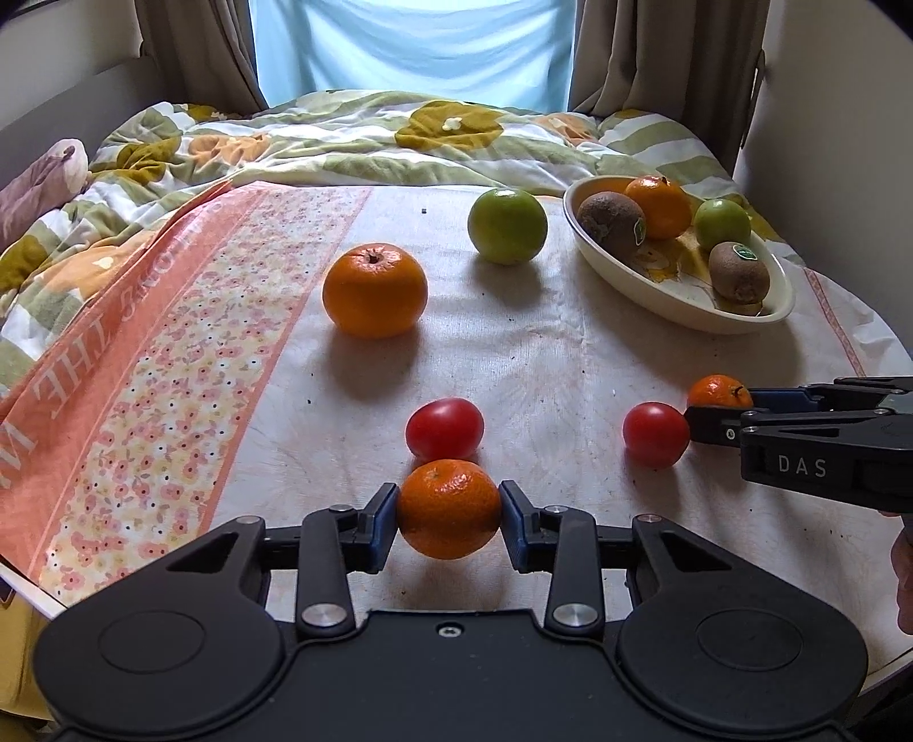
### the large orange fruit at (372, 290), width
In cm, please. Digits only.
5.8

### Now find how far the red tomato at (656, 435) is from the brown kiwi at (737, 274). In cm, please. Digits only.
16.7

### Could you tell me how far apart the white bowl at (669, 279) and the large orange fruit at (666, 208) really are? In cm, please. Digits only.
6.3

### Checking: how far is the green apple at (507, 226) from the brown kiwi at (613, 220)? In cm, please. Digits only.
7.6

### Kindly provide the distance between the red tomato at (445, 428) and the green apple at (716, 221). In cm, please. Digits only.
29.7

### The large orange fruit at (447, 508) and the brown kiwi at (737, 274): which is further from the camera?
brown kiwi

